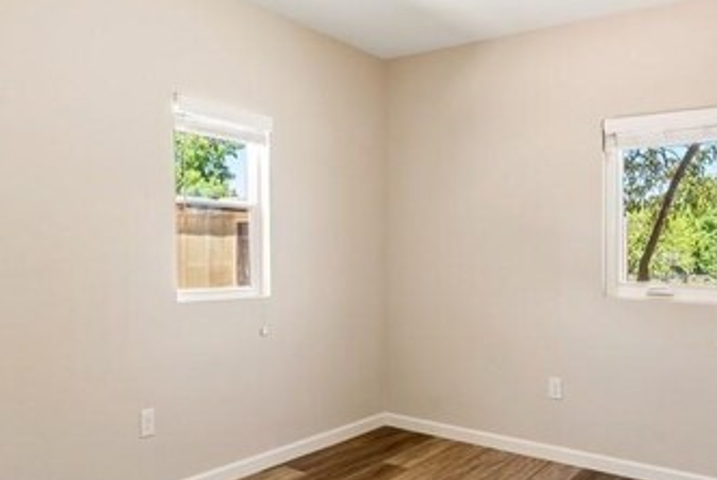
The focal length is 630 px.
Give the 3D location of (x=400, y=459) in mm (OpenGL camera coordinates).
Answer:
(246, -1313, -3697)

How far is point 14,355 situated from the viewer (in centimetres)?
239

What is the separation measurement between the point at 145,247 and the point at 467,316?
6.98 ft

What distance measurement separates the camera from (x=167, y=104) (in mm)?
3026

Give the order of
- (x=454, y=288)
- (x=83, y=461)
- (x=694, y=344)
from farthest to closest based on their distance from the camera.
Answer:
(x=454, y=288) → (x=694, y=344) → (x=83, y=461)

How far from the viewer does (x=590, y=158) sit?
3.68 m

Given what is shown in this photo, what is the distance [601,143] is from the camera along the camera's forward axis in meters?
3.64

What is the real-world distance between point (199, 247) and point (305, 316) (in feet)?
2.85

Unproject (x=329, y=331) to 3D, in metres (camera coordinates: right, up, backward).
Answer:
(-0.19, -0.59, -3.99)

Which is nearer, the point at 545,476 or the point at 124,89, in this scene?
the point at 124,89

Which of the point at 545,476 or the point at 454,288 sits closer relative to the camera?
the point at 545,476

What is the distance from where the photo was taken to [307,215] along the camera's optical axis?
3.85 m

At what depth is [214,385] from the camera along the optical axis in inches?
127

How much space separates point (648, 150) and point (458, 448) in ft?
6.76

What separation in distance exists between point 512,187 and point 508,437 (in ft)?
5.08

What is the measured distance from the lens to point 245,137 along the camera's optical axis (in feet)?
11.3

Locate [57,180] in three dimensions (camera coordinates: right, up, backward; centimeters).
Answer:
(-125, 24, -257)

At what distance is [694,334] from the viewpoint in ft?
10.9

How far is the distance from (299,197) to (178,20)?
3.89 ft

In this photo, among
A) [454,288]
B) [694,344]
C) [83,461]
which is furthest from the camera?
[454,288]

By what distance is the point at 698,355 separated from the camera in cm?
331

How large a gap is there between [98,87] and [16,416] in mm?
1415
